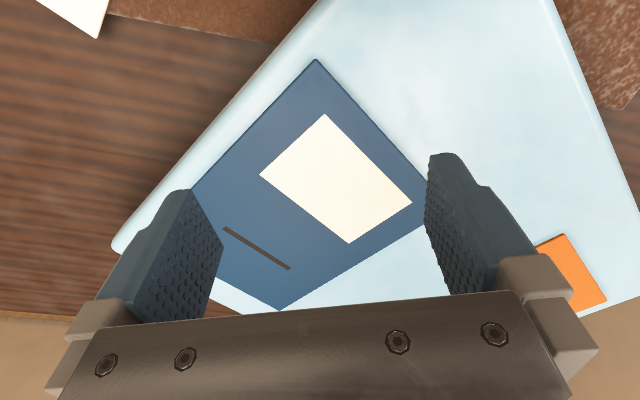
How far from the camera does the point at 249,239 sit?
11.89 inches

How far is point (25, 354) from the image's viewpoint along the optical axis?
5.326 feet

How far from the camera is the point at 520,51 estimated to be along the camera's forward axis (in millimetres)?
202

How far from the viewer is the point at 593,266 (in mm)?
338

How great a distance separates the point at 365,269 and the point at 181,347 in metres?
0.29

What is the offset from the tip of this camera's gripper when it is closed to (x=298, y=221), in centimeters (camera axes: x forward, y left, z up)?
(15.7, 1.8, -1.8)

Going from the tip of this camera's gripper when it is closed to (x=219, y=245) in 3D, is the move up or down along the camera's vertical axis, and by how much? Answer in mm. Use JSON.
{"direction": "down", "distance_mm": 19}

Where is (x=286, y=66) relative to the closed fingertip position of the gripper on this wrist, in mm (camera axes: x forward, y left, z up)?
(76, 20, 94)

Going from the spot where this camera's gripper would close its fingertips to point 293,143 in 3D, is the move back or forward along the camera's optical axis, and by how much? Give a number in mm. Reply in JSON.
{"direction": "forward", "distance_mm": 107}

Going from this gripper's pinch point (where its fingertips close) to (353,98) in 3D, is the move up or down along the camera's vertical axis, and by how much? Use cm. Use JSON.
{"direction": "up", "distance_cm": 7.7}

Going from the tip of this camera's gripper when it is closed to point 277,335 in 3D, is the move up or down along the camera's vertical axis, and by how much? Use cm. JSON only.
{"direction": "down", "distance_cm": 2.5}

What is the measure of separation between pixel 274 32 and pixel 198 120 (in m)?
0.11

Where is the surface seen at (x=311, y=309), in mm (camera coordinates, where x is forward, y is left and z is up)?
(66, 2, -24)

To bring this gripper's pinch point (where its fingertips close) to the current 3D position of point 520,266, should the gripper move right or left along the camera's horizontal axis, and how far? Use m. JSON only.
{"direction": "right", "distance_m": 0.050}

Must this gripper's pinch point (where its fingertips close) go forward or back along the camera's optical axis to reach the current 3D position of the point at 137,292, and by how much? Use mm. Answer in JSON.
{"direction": "back", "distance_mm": 44}

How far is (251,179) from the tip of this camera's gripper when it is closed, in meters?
0.14

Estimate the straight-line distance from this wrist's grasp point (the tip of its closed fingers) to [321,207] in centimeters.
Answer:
14.7

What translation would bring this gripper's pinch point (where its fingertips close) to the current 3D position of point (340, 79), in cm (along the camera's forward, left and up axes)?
(8.1, -1.7, 8.7)

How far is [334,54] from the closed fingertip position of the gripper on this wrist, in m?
0.12

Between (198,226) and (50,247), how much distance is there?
1.274ft
